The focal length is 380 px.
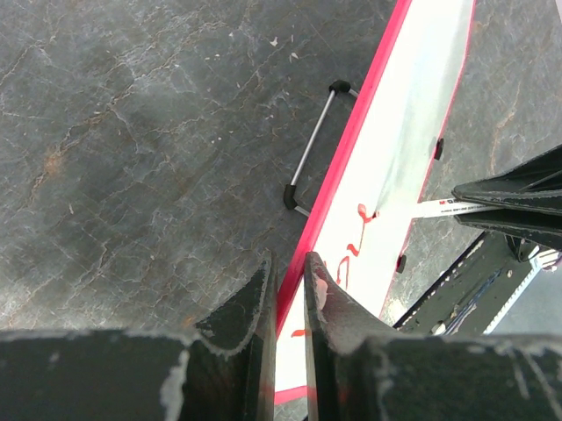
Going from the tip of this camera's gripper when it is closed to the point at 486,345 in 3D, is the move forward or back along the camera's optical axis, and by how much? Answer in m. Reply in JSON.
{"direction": "back", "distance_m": 0.116}

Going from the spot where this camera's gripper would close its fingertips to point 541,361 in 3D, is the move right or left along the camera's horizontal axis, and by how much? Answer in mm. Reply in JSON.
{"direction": "right", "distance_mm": 20}

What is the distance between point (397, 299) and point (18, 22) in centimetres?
45.1

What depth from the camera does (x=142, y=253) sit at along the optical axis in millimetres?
320

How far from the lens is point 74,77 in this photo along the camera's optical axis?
0.979ft

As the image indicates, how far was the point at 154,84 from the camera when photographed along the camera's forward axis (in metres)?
0.327

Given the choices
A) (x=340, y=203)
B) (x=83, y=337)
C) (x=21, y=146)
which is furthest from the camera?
(x=21, y=146)

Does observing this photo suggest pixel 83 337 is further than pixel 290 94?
No

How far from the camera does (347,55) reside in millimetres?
428

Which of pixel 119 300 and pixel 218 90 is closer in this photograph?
pixel 119 300

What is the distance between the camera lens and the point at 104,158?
30.8 centimetres

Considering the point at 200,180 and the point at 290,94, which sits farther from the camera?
the point at 290,94

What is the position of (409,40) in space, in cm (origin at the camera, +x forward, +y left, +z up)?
(19.8, -6.8, 9.0)

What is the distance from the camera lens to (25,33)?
0.284 meters

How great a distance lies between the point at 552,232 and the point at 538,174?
43 millimetres

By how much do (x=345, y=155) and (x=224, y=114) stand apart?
0.223 metres

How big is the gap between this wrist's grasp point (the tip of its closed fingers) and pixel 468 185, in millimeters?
139

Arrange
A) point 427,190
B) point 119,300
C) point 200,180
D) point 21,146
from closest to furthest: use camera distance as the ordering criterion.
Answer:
point 21,146, point 119,300, point 200,180, point 427,190

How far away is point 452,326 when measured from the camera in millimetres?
507

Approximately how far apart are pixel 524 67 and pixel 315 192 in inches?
18.59

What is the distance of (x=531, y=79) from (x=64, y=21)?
0.675 metres

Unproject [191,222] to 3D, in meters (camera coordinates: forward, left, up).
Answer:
(0.340, 0.079, -0.011)

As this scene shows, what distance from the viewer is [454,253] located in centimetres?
51.4

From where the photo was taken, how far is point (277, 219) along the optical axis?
1.255 feet

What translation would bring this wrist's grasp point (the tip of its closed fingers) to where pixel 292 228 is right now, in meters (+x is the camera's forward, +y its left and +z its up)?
(0.242, -0.009, 0.001)

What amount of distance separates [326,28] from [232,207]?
0.740 ft

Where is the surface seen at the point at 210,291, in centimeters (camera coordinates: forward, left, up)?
(34.8, 6.4, -7.4)
